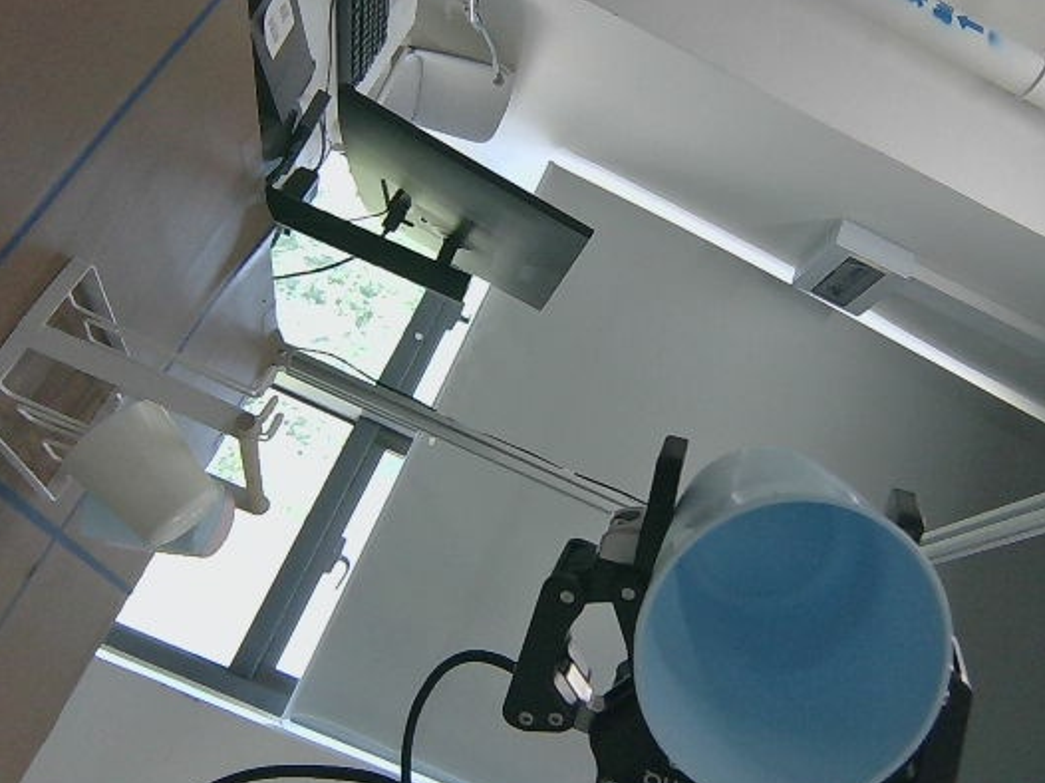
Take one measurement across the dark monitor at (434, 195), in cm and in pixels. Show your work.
Real span ~ 31.0 cm
Opposite edges: (345, 143), (564, 272)
Span in pixels = sqrt((564 - 345)**2 + (272 - 143)**2) = 254 px
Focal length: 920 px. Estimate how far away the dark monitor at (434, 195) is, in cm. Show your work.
Depth = focal length * real span / span in pixels = 920 * 31.0 / 254 = 112.3 cm
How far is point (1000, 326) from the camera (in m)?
2.77
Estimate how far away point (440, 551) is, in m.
2.47
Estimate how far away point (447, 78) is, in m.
2.49
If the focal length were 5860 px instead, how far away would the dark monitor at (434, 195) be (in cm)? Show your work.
Depth = focal length * real span / span in pixels = 5860 * 31.0 / 254 = 715.2 cm
